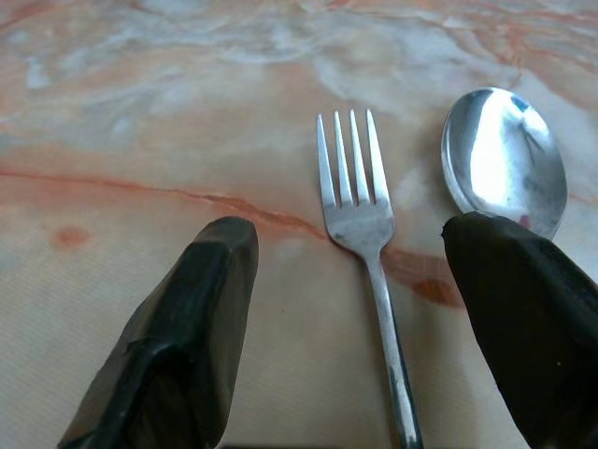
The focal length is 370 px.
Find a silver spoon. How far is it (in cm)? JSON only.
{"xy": [505, 154], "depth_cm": 11.8}
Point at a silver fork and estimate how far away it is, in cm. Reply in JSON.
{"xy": [359, 211], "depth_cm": 12.9}
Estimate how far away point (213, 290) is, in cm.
6.4
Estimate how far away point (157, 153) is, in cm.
15.2
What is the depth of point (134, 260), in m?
0.124
